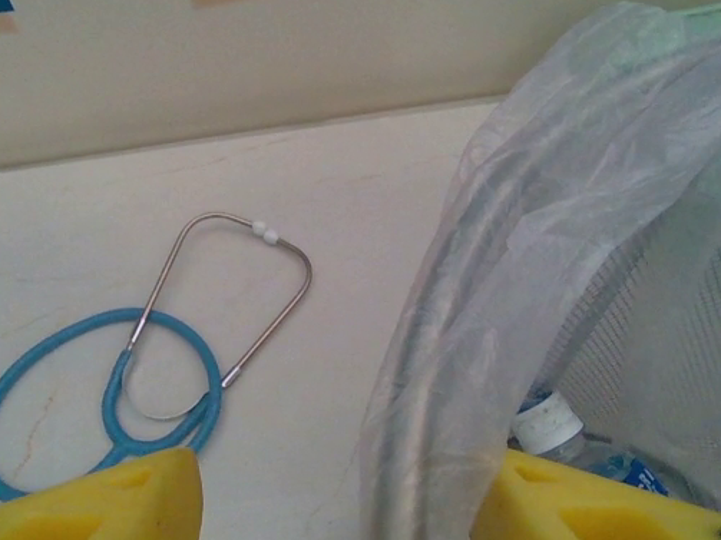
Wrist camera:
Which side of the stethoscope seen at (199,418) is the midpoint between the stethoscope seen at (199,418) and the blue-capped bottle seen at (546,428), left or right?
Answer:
right
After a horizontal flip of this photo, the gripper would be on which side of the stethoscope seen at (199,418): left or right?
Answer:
left
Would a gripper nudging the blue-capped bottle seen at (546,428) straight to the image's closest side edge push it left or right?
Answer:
right
